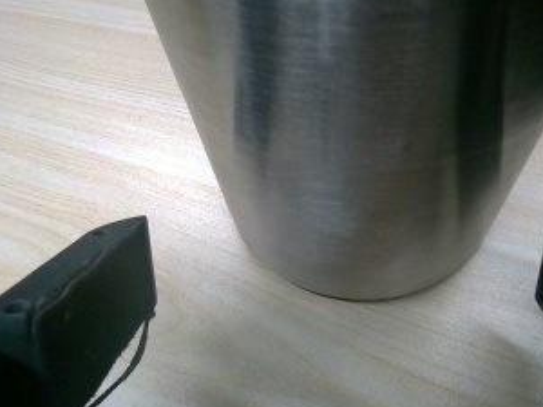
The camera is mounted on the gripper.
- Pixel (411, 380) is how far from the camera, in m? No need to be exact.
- Pixel (411, 380) sits about 0.10 metres away.
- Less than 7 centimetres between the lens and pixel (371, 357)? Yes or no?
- no
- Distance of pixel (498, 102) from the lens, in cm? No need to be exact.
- Estimated at 6 centimetres.
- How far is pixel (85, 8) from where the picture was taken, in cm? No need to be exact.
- Its depth is about 24 centimetres.
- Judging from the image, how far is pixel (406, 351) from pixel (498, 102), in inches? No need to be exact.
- Close to 3 inches.
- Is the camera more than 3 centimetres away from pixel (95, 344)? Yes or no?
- yes
